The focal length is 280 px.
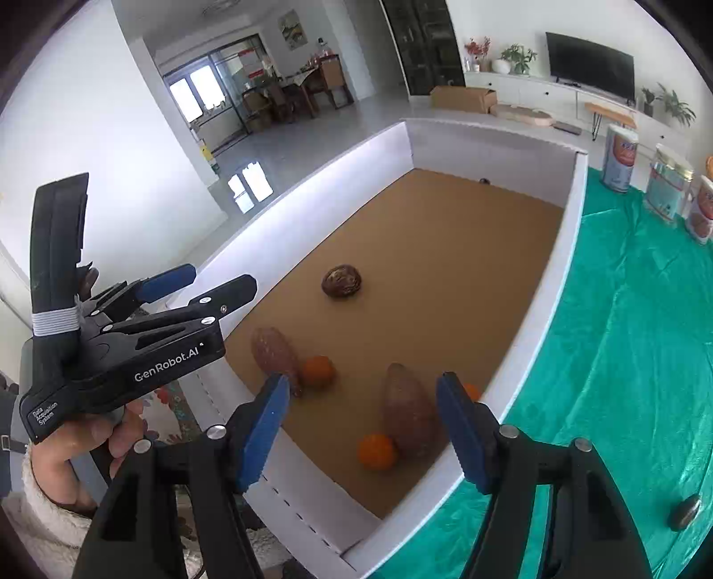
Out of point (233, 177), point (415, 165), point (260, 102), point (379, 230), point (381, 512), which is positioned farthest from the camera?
point (260, 102)

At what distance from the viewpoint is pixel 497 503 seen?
4.6 cm

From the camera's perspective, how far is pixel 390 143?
39.5cm

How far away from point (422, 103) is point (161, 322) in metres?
3.41

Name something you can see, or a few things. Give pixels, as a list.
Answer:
- fluffy white sleeve [45,521]

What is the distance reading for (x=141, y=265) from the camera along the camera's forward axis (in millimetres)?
1457

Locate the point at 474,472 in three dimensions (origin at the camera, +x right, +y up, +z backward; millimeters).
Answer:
(34, -49, -65)

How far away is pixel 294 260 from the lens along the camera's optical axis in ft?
1.24

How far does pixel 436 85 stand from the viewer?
7.184 ft

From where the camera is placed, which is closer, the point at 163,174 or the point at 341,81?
the point at 163,174

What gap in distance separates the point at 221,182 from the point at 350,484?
10.531 feet

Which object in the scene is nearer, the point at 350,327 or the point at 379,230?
the point at 350,327

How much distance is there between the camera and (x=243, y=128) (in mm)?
4001

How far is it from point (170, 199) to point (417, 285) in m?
1.87

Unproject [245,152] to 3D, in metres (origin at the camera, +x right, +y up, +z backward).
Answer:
(-1.591, 2.139, -3.117)

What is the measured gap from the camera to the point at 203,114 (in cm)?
337.9

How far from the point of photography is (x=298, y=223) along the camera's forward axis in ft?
1.15

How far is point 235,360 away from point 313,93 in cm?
431.4
